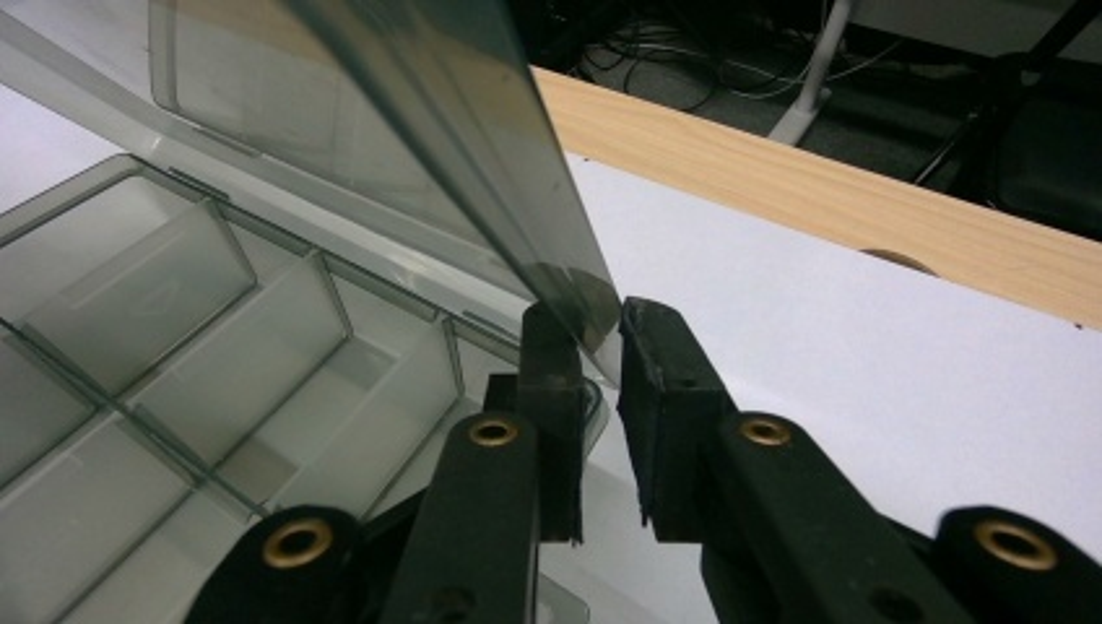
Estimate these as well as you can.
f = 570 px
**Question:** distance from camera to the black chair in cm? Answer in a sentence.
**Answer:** The camera is 66.7 cm from the black chair.

